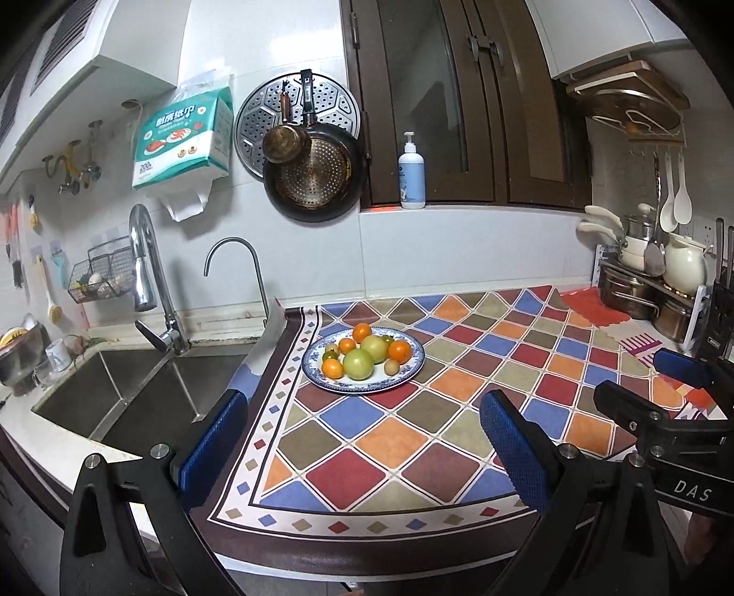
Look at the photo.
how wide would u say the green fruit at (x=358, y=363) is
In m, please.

0.049

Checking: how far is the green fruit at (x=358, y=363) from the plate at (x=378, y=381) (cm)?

4.4

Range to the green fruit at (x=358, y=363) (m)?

0.438

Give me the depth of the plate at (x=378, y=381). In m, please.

0.436

